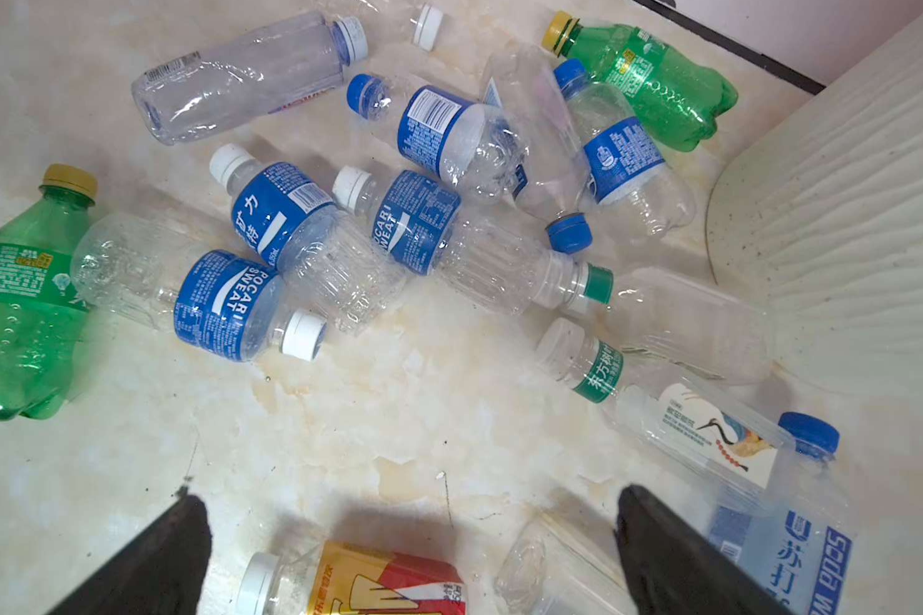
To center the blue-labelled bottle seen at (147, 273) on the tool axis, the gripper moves 17.4 cm to the left and 4.1 cm down.
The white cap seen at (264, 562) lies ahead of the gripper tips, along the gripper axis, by 9.2 cm.
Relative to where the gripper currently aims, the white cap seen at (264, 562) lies 8.7 cm to the left and 17.4 cm down.
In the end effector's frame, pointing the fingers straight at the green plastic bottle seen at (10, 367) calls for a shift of 24.3 cm to the left and 7.8 cm down.
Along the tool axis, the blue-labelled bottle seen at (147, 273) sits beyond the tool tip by 19.2 cm.
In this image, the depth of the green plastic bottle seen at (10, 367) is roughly 25.7 cm.
